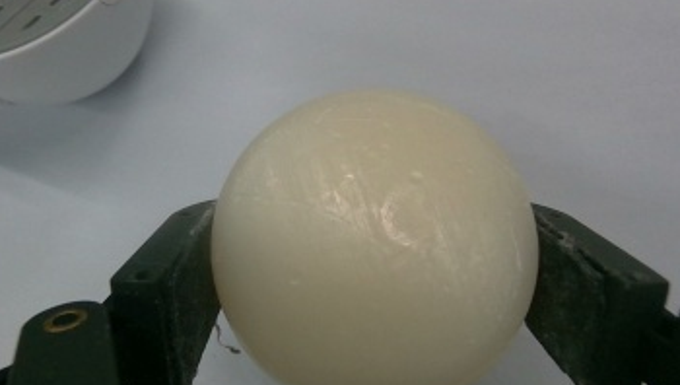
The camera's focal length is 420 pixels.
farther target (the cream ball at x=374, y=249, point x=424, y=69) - Point x=424, y=69
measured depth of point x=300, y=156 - 8 centimeters
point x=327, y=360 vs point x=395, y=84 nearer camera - Point x=327, y=360
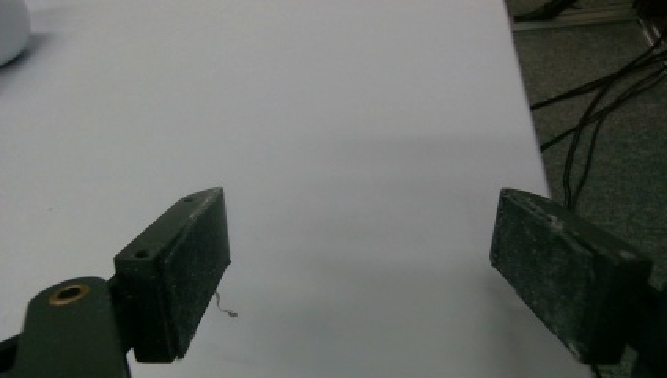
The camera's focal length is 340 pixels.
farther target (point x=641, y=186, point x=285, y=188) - Point x=641, y=186
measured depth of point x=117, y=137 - 19 centimeters
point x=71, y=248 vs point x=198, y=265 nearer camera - Point x=198, y=265
